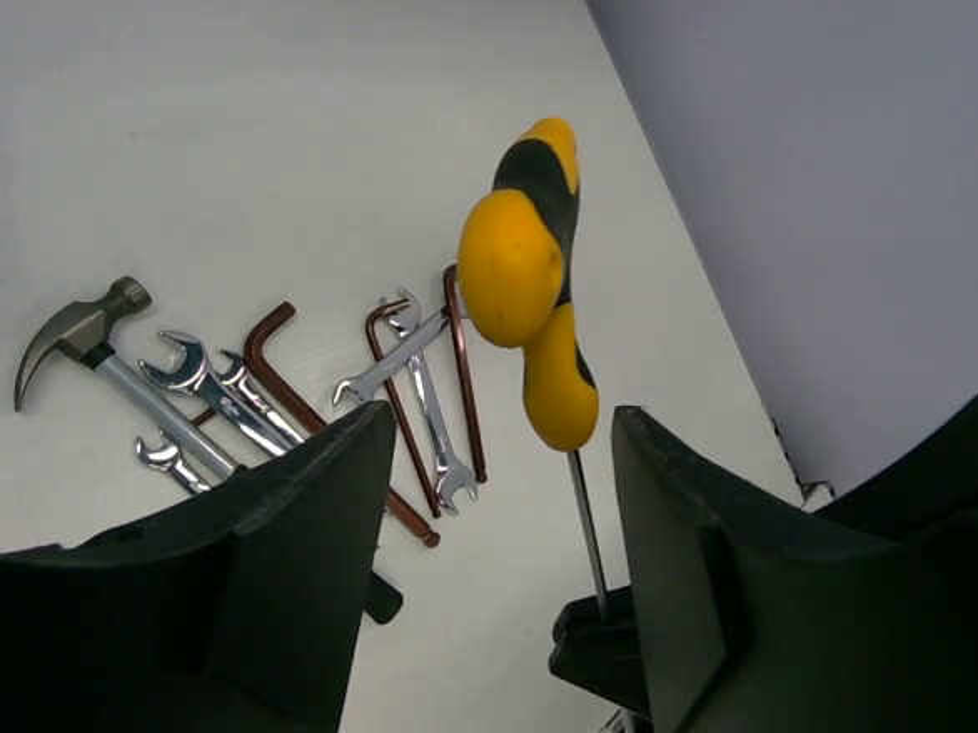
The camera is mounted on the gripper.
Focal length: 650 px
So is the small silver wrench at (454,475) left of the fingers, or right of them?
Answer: left
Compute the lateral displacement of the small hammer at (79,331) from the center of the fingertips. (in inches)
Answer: 8.5 in to the left
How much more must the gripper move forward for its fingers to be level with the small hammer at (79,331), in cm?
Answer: around 12.3 cm
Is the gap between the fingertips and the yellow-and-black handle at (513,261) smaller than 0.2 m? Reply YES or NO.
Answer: YES
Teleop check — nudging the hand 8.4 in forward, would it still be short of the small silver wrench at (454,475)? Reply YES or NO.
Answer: NO
